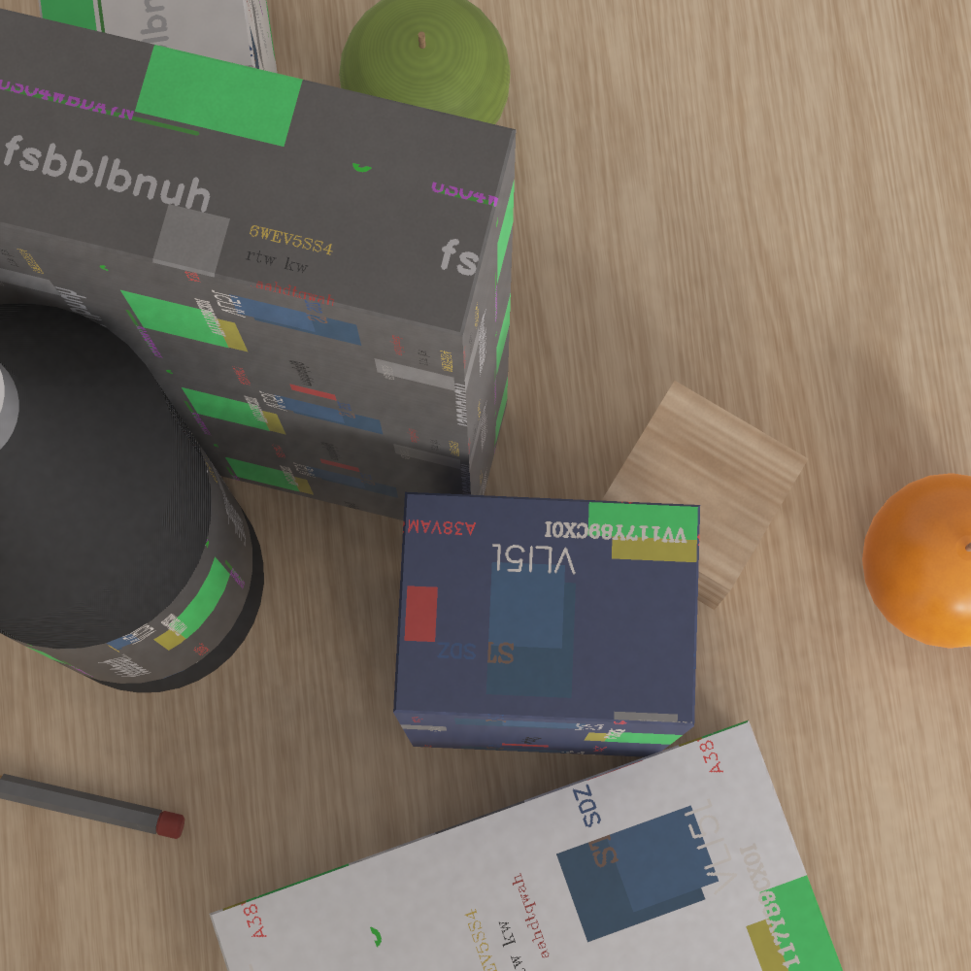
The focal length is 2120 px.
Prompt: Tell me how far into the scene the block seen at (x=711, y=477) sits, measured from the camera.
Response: 0.759 metres

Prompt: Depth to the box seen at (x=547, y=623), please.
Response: 0.640 metres

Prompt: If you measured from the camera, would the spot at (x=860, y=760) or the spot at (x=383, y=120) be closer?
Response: the spot at (x=383, y=120)

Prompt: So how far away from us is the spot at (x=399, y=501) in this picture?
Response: 0.771 metres

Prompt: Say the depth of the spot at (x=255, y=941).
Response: 0.743 metres

